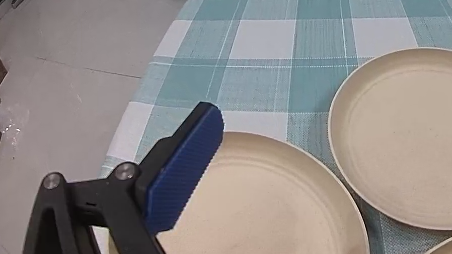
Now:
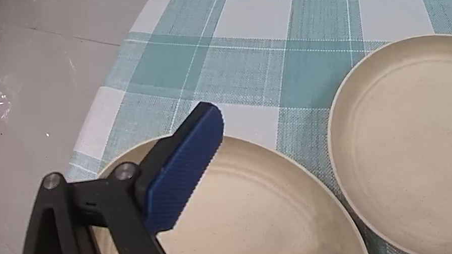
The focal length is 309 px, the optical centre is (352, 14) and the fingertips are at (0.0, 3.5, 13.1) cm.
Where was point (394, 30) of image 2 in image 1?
[383, 47]
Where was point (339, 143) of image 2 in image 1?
[338, 139]
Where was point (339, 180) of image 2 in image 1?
[340, 168]
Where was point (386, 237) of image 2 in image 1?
[381, 209]
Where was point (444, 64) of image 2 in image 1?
[427, 72]
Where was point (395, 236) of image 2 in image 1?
[389, 209]
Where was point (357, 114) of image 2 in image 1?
[352, 116]
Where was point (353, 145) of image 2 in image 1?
[350, 141]
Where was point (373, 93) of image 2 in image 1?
[365, 98]
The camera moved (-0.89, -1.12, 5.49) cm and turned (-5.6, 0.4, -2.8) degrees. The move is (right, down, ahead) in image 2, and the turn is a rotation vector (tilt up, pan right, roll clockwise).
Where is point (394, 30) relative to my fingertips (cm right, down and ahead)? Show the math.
In image 1: (383, 47)
Lens distortion: small
Corrected for the turn = (383, 47) rotated by (5.6, -0.4, 2.8) degrees = (380, 18)
Disparity in x = 380 - 394 = -14 px
Pixels from centre = 380 - 352 = 28 px
Depth = (focal length × move right - pixels from centre × move ahead) / disparity = (309 × (-0.89) - 28 × 5.49) / (-14) = (-275.01 - 153.72) / (-14) = -428.73 / (-14) = 30.6 cm
Right of the camera = (x - centre x) × depth / focal length = (394 - 352) × 30.6 / 309 = 4.2 cm
Down from the camera = (y - centre y) × depth / focal length = (30 - 14) × 30.6 / 309 = 1.6 cm
From the fingertips = (right, down, depth) - fingertips = (4.2, 1.6, 30.6) - (0.0, 3.5, 13.1) = (4.2, -1.9, 17.5) cm
If I closed now, would that point be between the fingertips? no
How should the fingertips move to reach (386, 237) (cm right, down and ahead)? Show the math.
In image 1: (381, 209)
Lens distortion: too large to triangulate
Depth ≈ 14.6 cm
Right of the camera ≈ 2.0 cm
Down from the camera ≈ 13.1 cm
From the fingertips = (right, down, depth) - fingertips = (2.0, 13.1, 14.6) - (0.0, 3.5, 13.1) = (2.0, 9.6, 1.5) cm
If I closed now, would that point be between the fingertips? no
